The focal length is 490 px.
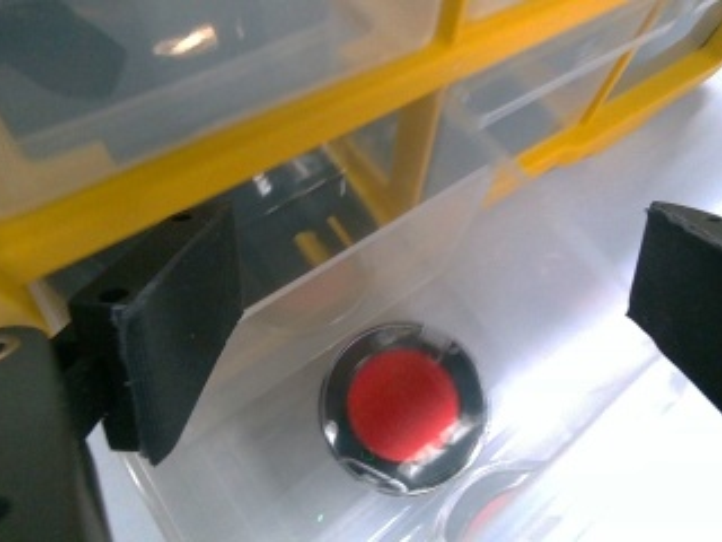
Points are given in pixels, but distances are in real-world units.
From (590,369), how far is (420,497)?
0.098 meters

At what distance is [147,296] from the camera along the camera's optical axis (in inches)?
2.78

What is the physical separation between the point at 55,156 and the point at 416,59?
0.088 metres

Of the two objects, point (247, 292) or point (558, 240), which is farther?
point (558, 240)

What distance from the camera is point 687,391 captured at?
216 mm

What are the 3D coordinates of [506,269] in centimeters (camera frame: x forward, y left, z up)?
(24.0, -7.3, 0.1)

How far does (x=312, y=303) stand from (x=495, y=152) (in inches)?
2.91

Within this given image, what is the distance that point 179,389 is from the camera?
8.1 centimetres

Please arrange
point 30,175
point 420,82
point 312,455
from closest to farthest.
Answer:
point 30,175 < point 420,82 < point 312,455

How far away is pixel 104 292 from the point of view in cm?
7.1

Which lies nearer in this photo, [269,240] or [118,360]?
[118,360]

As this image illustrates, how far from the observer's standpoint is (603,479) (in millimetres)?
196

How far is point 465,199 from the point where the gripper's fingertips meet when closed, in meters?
0.051

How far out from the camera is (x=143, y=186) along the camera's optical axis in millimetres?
110

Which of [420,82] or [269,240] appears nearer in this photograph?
[420,82]

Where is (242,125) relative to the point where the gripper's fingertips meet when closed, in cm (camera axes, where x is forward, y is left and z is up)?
(1.1, 4.2, 3.0)

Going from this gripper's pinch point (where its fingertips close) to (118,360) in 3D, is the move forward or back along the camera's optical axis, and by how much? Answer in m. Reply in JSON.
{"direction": "back", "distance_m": 0.037}

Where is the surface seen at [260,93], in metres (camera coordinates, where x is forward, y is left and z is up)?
(0.115, 0.023, 0.041)

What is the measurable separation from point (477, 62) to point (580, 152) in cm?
14.5

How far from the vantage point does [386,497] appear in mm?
191

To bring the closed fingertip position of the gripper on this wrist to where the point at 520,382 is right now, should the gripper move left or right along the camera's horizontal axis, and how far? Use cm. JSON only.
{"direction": "right", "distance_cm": 5.7}

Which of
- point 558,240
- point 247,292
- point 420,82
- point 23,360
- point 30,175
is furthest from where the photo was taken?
point 558,240

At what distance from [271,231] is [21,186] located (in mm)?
141

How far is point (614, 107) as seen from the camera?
262mm

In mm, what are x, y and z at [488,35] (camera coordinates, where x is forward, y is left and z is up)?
(137, -37, 68)

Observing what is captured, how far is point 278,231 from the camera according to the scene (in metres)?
0.238

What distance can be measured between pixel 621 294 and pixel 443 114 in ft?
0.489
